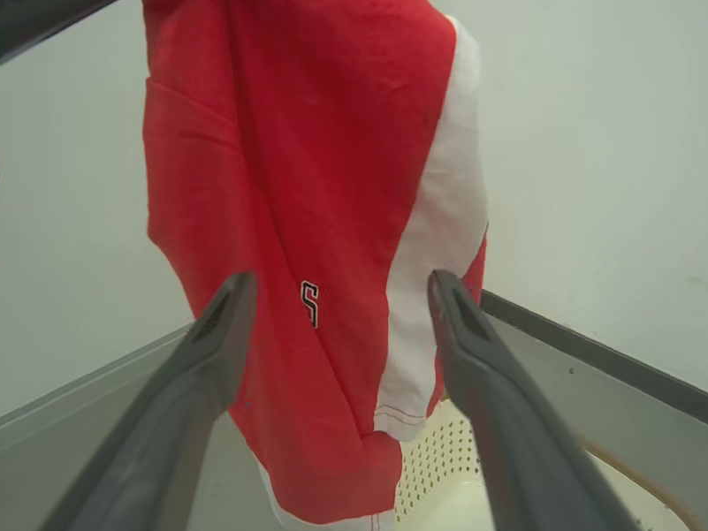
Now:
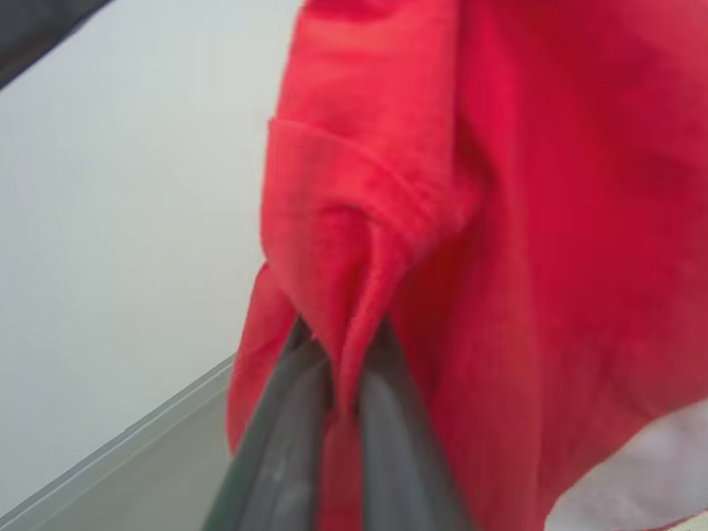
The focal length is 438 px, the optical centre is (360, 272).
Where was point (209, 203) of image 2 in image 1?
hidden
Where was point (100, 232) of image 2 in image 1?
[100, 166]
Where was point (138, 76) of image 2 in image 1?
hidden
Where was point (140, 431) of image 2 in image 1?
[108, 371]
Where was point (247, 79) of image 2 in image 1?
hidden
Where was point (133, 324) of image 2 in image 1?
[118, 263]
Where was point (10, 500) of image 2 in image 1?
out of view
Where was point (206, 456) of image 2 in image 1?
hidden
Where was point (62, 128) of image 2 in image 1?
[80, 55]
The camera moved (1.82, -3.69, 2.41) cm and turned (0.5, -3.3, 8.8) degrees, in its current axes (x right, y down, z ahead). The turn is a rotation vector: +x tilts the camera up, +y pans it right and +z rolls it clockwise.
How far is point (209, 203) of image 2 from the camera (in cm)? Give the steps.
In image 1: hidden, so can't triangulate
Estimated depth ≈ 72.8 cm
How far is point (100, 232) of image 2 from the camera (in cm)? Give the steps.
In image 1: (100, 166)
Lens distortion: small
Corrected for the turn = (100, 166) rotated by (-0.5, 3.3, -8.8) degrees = (121, 211)
Parallax in x = 121 - 100 = 21 px
Pixels from centre = 121 - 360 = -239 px
Depth = (focal length × move right - pixels from centre × move ahead) / parallax = (438 × 1.82 - (-239) × 2.41) / 21 = (797.16 - (-575.99)) / 21 = 1373.15 / 21 = 65.4 cm
